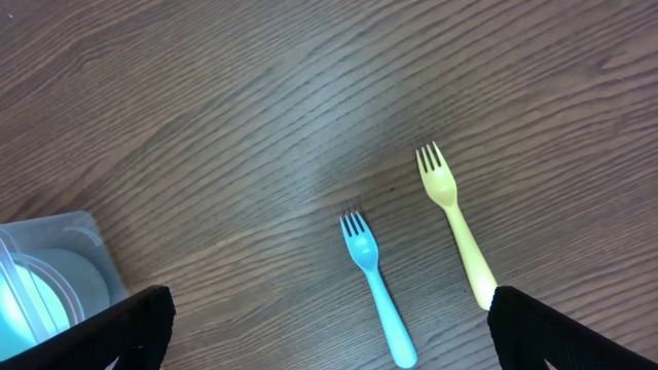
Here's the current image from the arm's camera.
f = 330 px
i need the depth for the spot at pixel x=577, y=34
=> It's about 26.5 centimeters away.
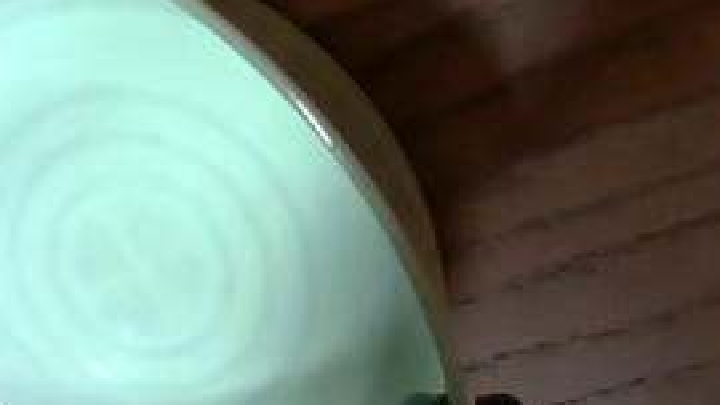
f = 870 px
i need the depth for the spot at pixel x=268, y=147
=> It's about 13.4 centimeters away.
